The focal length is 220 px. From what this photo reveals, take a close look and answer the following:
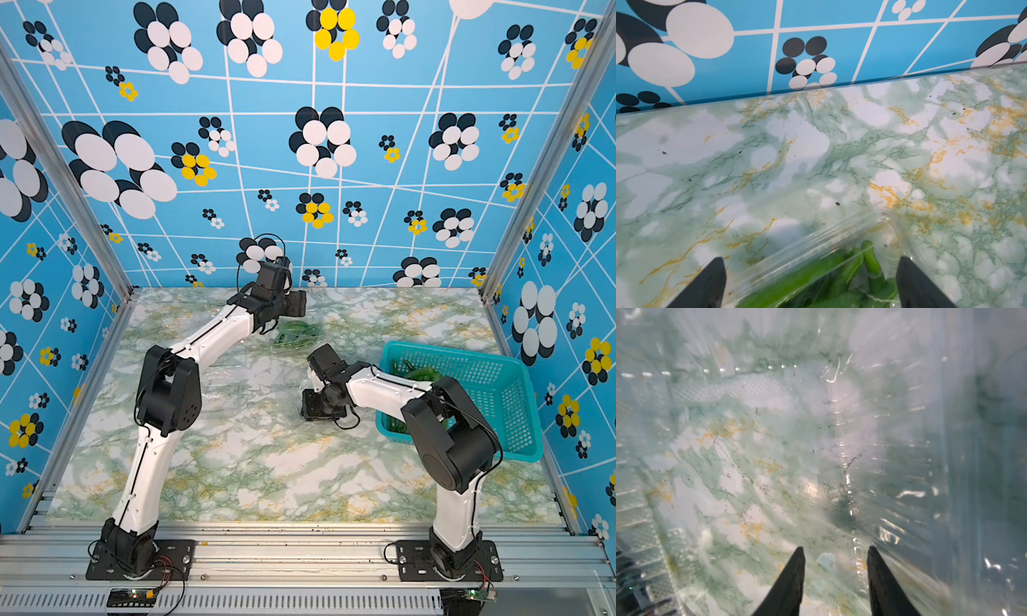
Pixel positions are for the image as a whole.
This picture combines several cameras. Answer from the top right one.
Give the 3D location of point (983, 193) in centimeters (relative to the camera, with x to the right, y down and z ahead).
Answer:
(18.2, 4.2, 26.6)

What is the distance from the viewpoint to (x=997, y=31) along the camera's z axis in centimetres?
32.3

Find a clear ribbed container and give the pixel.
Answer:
(821, 232)

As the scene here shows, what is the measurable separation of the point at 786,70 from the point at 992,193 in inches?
10.81

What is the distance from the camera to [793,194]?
22.4 cm

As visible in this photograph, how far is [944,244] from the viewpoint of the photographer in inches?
9.32

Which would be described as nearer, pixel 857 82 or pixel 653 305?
pixel 653 305

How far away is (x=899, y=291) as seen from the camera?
0.101m

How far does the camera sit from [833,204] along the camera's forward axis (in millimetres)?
228

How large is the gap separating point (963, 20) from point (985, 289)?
11.32 inches

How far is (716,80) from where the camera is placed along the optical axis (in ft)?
0.809

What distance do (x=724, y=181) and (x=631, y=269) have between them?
0.096 m

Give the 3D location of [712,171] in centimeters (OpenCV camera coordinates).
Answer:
(-10.9, 1.5, 21.6)

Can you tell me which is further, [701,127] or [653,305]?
[701,127]

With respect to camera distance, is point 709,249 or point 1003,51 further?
point 1003,51

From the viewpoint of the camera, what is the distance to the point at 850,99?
28.0 cm

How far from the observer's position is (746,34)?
21.2cm

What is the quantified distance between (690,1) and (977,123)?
0.349m
